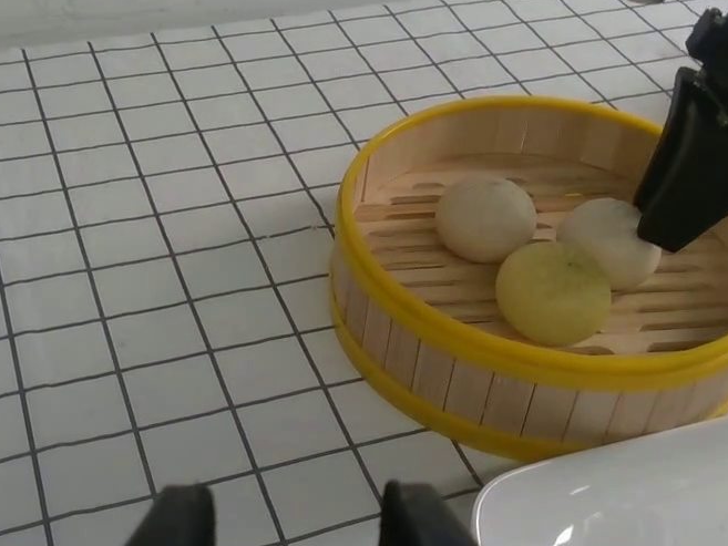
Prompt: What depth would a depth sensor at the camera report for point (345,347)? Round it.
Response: approx. 53 centimetres

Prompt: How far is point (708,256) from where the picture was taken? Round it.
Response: approx. 56 centimetres

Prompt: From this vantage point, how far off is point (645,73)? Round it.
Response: approx. 79 centimetres

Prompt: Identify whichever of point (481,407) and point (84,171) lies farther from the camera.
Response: point (84,171)

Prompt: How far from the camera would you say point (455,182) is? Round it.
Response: approx. 61 centimetres

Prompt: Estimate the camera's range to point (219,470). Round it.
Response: approx. 47 centimetres

